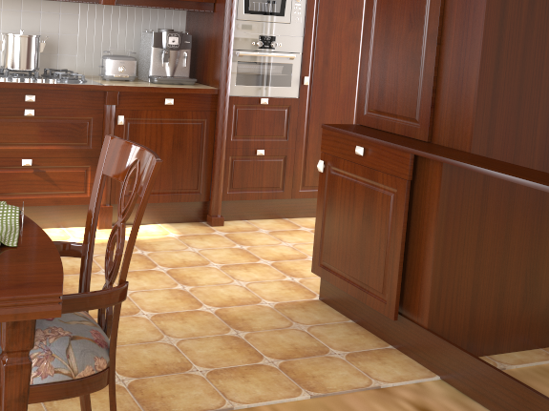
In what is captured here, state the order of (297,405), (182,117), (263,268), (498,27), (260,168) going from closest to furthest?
(297,405) < (498,27) < (263,268) < (182,117) < (260,168)

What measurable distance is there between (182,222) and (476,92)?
237cm

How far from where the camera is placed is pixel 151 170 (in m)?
1.69

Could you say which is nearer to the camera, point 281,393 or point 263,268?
point 281,393

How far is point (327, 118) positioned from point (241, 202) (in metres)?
0.77

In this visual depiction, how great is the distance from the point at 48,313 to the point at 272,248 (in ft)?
10.7

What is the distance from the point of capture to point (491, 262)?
3321mm

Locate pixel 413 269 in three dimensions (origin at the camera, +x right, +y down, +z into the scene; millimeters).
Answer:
(526, 237, 3292)

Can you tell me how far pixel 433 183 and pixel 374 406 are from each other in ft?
2.70

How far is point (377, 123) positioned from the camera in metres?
3.63

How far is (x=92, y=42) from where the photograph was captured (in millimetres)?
5075

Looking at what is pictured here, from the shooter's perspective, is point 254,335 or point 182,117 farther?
point 182,117

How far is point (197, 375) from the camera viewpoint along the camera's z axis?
2.99m

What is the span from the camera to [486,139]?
3178 mm

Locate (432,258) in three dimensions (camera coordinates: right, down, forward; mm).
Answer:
(580, 191, 3188)

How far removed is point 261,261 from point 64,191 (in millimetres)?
1168

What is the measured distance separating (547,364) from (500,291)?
33cm

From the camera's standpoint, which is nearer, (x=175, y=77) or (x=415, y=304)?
(x=415, y=304)

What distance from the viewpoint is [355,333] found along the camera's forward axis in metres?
3.52

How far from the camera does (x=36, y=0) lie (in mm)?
4857

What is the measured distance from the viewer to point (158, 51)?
491cm

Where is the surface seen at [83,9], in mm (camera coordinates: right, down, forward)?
(-1164, -1193, 4999)

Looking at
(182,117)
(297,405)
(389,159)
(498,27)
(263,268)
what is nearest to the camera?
(297,405)
